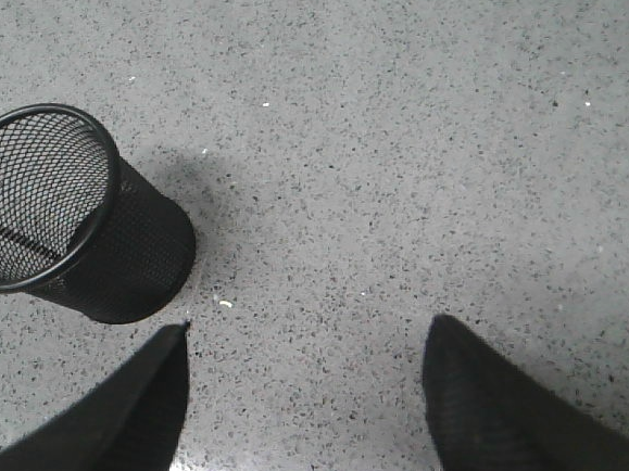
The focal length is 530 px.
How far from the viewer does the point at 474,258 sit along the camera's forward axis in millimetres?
280

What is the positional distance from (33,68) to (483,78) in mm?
313

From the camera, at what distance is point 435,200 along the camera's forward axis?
29.5cm

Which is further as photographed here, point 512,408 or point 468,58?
point 468,58

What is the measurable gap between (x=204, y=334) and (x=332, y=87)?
169mm

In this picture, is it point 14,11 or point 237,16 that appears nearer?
point 237,16

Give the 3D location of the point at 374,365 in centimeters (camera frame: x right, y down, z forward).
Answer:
(3.0, 6.5, 27.1)

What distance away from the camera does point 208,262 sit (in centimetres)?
30.6

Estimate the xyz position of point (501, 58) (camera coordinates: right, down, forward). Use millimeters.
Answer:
(112, -107, 319)

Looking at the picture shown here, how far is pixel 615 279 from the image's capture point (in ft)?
0.871

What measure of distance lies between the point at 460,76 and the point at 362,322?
160 millimetres

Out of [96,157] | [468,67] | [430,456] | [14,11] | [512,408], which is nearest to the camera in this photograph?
[512,408]

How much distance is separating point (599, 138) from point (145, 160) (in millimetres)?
267

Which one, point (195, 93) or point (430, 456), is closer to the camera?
point (430, 456)

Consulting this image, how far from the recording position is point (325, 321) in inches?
11.13

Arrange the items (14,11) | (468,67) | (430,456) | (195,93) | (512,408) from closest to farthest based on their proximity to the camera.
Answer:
1. (512,408)
2. (430,456)
3. (468,67)
4. (195,93)
5. (14,11)

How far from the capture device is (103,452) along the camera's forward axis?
0.230 feet

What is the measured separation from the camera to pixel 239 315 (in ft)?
0.958

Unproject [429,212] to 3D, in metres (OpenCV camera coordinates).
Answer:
(0.063, -0.013, 0.293)

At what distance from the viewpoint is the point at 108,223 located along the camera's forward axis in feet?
0.719

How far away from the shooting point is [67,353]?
301 millimetres

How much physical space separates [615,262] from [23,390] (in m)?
0.319

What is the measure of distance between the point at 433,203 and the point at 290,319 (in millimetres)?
101
